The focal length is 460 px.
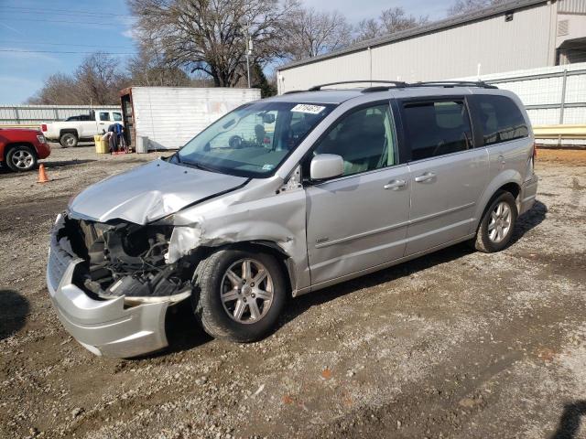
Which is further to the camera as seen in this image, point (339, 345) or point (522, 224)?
point (522, 224)

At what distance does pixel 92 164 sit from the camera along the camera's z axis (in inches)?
627

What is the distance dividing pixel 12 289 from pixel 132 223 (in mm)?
2176

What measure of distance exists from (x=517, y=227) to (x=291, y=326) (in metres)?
4.17

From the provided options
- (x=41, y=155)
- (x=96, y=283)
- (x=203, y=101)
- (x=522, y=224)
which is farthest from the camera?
(x=203, y=101)

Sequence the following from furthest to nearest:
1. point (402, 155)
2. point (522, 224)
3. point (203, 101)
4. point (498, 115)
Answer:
point (203, 101) → point (522, 224) → point (498, 115) → point (402, 155)

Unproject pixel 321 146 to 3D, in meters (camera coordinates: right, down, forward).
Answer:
(0.22, -0.57, 3.58)

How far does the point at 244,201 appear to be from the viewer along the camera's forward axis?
10.4 ft

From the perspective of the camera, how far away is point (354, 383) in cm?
287

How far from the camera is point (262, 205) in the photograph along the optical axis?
3232 millimetres

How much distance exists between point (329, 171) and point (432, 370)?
1.54 metres

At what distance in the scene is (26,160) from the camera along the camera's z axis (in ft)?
44.8

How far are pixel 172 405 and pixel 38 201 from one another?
7.84 m

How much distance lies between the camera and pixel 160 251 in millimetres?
3172

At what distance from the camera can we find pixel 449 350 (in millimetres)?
3223

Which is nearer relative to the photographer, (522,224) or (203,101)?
(522,224)

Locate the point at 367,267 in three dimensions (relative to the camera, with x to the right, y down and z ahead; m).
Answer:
(0.64, 0.41, 3.95)

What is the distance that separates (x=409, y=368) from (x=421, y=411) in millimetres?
434

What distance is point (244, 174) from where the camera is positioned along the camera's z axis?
11.4 ft

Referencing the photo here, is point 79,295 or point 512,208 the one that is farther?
point 512,208

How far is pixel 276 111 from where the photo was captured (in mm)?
4188

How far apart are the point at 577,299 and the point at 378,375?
7.24 feet

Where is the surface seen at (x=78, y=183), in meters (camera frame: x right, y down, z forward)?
(-5.34, -0.90, 11.41)
